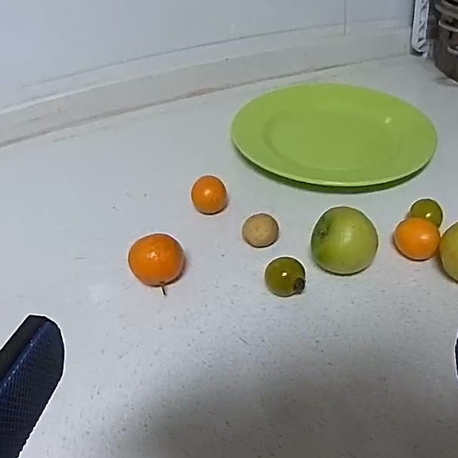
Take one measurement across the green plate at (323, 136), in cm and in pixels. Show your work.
Real size ≈ 22.2 cm
Edge pixels: (232, 127), (436, 144)
Apparent size = √((436 − 232)² + (144 − 127)²) = 205 px
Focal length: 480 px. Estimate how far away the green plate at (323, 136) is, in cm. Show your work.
Distance from the camera = focal length × real size / apparent size = 480 × 22.2 / 205 = 52.0 cm
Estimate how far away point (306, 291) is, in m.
0.35
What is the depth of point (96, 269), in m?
0.37
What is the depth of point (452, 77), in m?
0.67
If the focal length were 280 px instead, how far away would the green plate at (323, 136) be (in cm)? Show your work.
Distance from the camera = focal length × real size / apparent size = 280 × 22.2 / 205 = 30.3 cm
